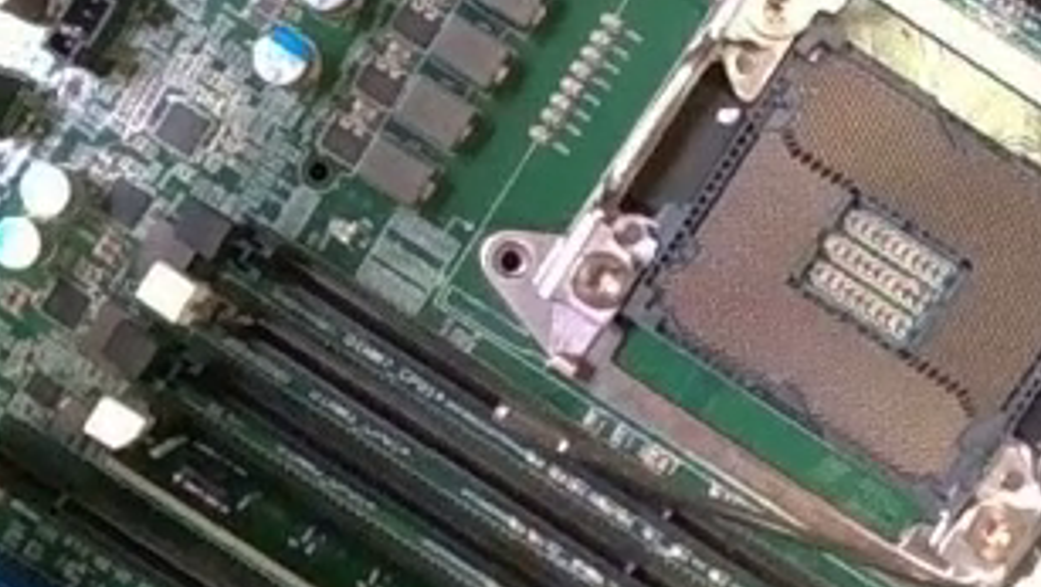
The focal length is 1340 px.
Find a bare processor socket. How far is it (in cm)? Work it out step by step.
Pixel: (893, 269)
Opposite edges: (749, 491), (1037, 51)
Apparent span = sqrt((1037 - 749)^2 + (491 - 51)^2) = 526 px
Physical span ≈ 7.8 cm
Depth = focal length * physical span / apparent span = 1340 * 7.8 / 526 = 19.9 cm
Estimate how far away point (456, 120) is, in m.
0.198
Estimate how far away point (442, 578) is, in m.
0.210
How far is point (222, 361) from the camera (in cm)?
20.6
